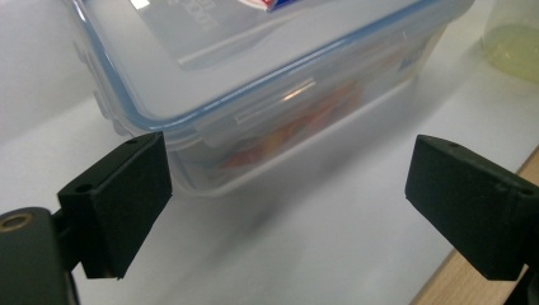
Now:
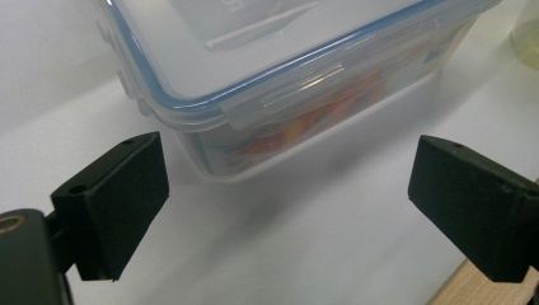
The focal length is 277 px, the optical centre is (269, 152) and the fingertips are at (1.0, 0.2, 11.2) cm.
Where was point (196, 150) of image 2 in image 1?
[177, 167]
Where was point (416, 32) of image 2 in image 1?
[385, 45]
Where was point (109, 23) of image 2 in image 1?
[84, 42]
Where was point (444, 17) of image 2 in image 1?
[411, 29]
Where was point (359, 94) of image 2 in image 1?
[335, 104]
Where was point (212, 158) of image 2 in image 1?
[193, 174]
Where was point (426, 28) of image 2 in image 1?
[394, 41]
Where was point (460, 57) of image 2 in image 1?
[434, 63]
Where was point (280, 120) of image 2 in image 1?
[255, 134]
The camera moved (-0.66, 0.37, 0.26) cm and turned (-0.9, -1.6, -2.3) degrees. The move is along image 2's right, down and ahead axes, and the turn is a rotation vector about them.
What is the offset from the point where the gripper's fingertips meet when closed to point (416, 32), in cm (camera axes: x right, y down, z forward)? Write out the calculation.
Match in image 1: (385, 45)
Lens distortion: small
With the camera's turn undone = (385, 45) rotated by (0.9, 1.6, 2.3) degrees = (399, 44)
Shift in x = 399 − 416 = -17 px
Pixels from centre = 399 − 269 = 130 px
Depth = (focal length × move right − pixels from centre × move ahead) ÷ shift = (277 × (-0.66) − 130 × 0.26) ÷ (-17) = (-182.82 − 33.8) ÷ (-17) = -216.62 ÷ (-17) = 12.7 cm
Right of the camera = (x − centre x) × depth ÷ focal length = (416 − 269) × 12.7 ÷ 277 = 6.7 cm
Down from the camera = (y − centre y) × depth ÷ focal length = (32 − 152) × 12.7 ÷ 277 = -5.5 cm
From the fingertips = (right, down, depth) − fingertips = (6.7, -5.5, 12.7) − (1.0, 0.2, 11.2) = (5.7, -5.7, 1.5) cm
If I closed now, would that point be between the fingertips? no
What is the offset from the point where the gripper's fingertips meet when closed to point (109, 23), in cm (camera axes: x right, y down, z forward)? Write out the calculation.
Match in image 1: (84, 42)
Lens distortion: small
With the camera's turn undone = (84, 42) rotated by (0.9, 1.6, 2.3) degrees = (98, 32)
Shift in x = 98 − 109 = -11 px
Pixels from centre = 98 − 269 = -171 px
Depth = (focal length × move right − pixels from centre × move ahead) ÷ shift = (277 × (-0.66) − (-171) × 0.26) ÷ (-11) = (-182.82 − (-44.46)) ÷ (-11) = -138.36 ÷ (-11) = 12.6 cm
Right of the camera = (x − centre x) × depth ÷ focal length = (109 − 269) × 12.6 ÷ 277 = -7.3 cm
Down from the camera = (y − centre y) × depth ÷ focal length = (23 − 152) × 12.6 ÷ 277 = -5.9 cm
From the fingertips = (right, down, depth) − fingertips = (-7.3, -5.9, 12.6) − (1.0, 0.2, 11.2) = (-8.3, -6.1, 1.4) cm
If I closed now, would that point be between the fingertips? no
